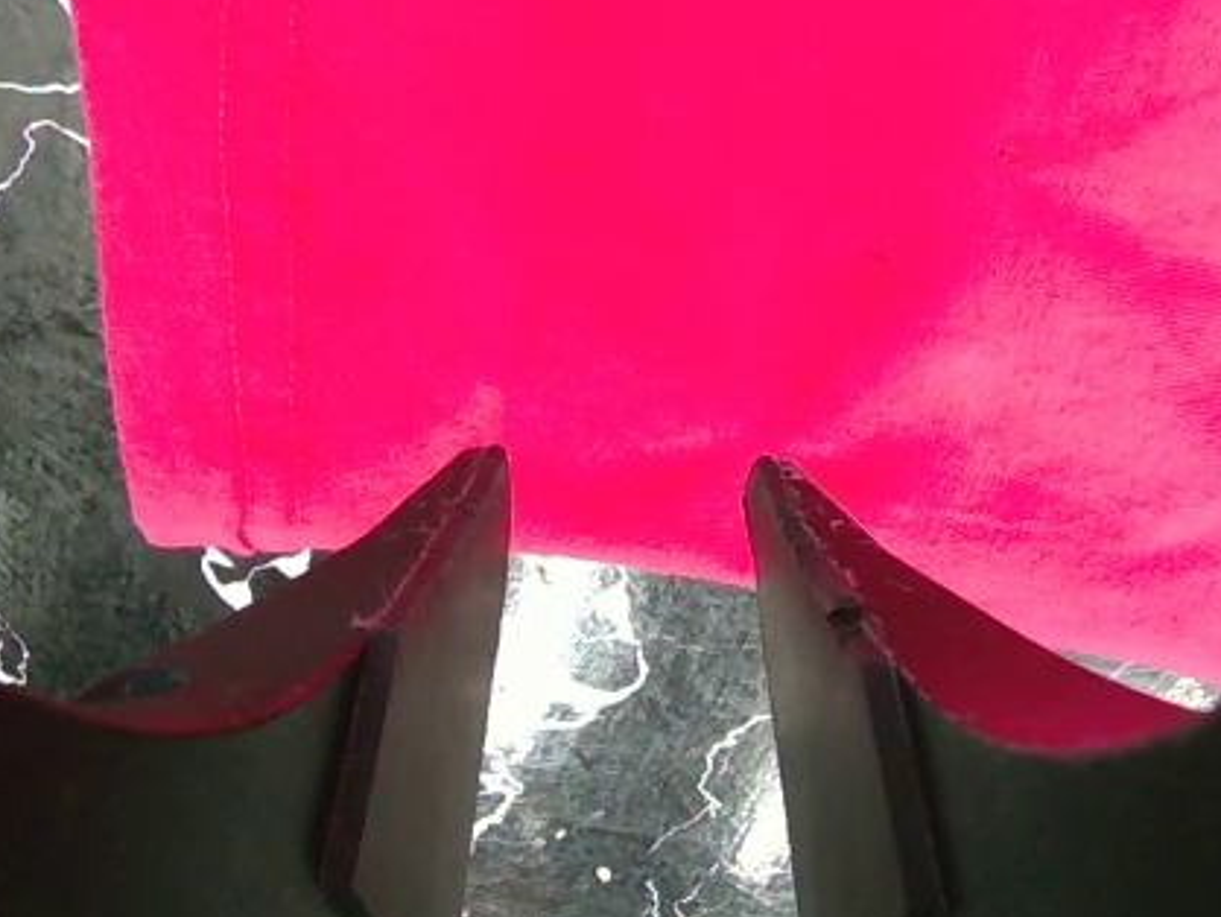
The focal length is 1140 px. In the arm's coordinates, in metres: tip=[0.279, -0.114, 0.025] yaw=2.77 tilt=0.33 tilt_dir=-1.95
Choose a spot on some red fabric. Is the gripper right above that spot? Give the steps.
Red fabric: at (980, 71)
Spot straight below the gripper: (630, 451)
Gap right in the image ≈ 0.039 m
Gap up in the image ≈ 0.053 m
Image right, in the arm's axes = (cos(yaw), sin(yaw)) = (cos(2.77), sin(2.77)) = (-0.932, 0.363)
Image up, in the arm's axes = (-sin(yaw), cos(yaw)) = (-0.363, -0.932)
Move = gap right × image right + gap up × image up = 0.039 × (-0.932, 0.363) + 0.053 × (-0.363, -0.932) = (-0.056, -0.035) m
Target = tip + move = (0.279, -0.114) + (-0.056, -0.035) = (0.223, -0.149) m
Distance to move = √((-0.056)² + (-0.035)²) = 0.066 m
Lined up (within 0.02 m)? 0.066 ≥ 0.02, so no
